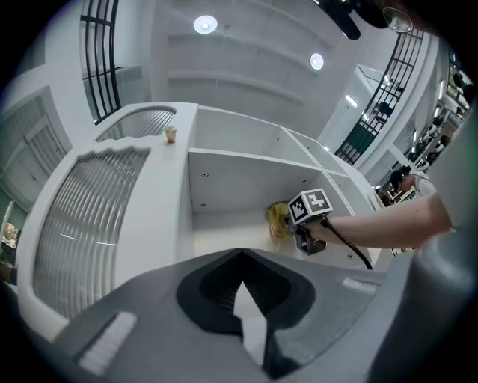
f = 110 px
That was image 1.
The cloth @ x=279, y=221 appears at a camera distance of 40 cm.
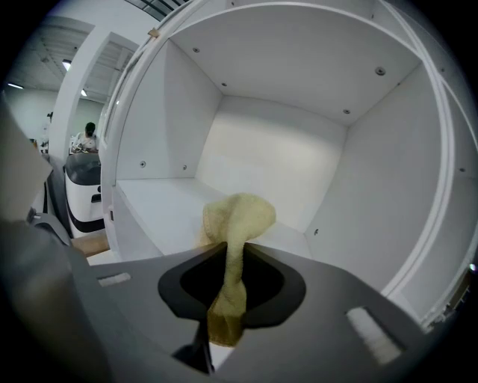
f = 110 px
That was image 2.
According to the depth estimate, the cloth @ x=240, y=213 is 11 cm from the camera.
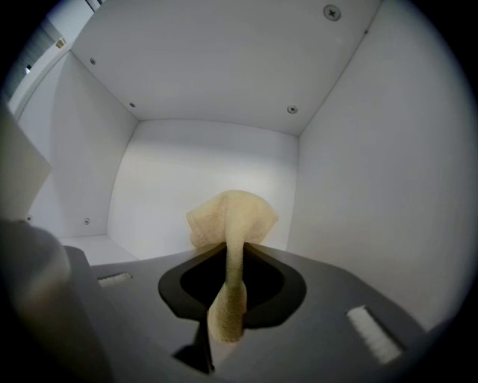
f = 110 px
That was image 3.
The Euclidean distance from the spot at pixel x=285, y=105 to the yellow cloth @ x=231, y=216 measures 16 cm.
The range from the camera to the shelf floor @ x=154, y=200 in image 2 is 17 cm.
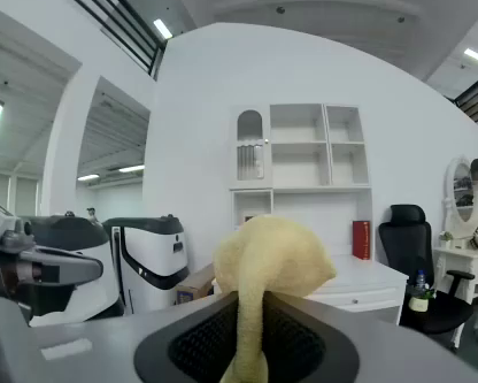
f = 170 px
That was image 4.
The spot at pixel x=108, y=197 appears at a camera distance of 377 cm.
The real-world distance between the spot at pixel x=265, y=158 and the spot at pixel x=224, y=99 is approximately 90 cm.
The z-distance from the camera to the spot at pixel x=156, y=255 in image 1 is 8 cm.
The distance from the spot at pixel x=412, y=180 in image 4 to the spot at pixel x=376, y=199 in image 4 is 41 cm.
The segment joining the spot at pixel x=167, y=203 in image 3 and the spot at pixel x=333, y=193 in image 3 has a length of 23 cm.
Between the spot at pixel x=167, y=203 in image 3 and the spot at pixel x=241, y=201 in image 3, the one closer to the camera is the spot at pixel x=241, y=201 in image 3.
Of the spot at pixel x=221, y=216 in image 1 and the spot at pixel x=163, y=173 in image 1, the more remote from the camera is the spot at pixel x=221, y=216 in image 1.
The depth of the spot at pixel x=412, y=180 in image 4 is 107 cm.
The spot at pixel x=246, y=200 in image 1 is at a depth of 37 cm.
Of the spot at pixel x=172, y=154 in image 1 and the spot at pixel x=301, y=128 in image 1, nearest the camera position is the spot at pixel x=172, y=154 in image 1.
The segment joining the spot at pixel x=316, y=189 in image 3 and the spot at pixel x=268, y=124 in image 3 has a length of 13 cm.
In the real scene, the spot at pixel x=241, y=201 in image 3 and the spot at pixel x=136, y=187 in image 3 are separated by 22 cm, point to point.
